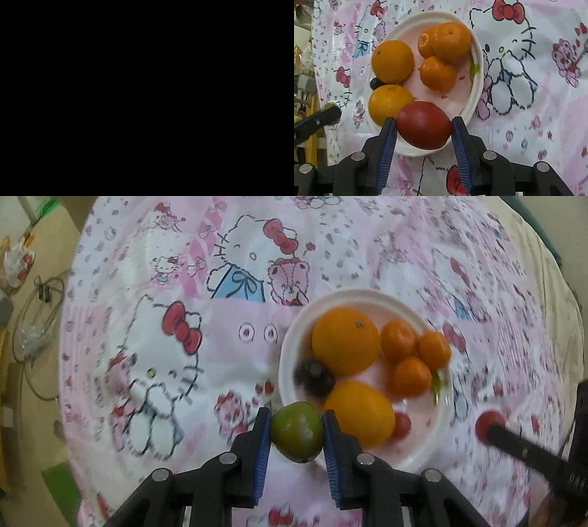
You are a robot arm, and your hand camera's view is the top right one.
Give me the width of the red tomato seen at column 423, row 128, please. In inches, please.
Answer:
About 1.5 in across.
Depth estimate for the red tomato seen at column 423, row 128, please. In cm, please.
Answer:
It's about 11.3 cm away.
